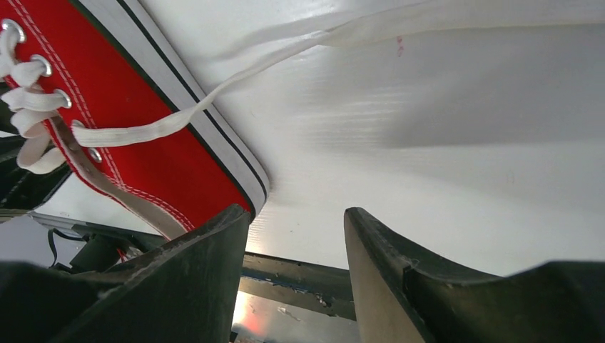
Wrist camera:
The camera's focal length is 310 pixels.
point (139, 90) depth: 0.152 meters
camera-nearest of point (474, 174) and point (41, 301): point (41, 301)
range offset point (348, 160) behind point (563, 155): 0.052 meters
